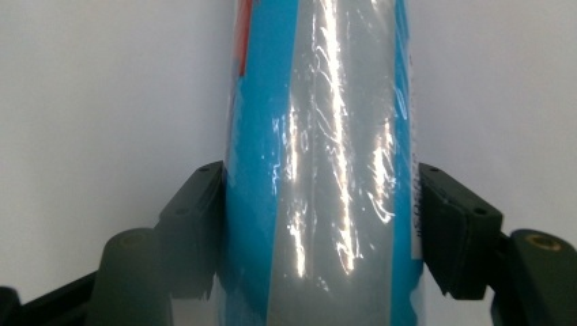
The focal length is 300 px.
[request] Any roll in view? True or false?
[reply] True.
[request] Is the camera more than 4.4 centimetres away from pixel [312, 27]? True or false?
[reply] True.
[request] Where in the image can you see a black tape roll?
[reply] No black tape roll visible.
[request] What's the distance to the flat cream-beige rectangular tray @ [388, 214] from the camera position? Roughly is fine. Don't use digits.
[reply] Flat cream-beige rectangular tray not found.
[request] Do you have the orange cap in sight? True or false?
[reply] False.
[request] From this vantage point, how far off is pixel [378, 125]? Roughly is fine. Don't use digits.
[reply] Seven centimetres.
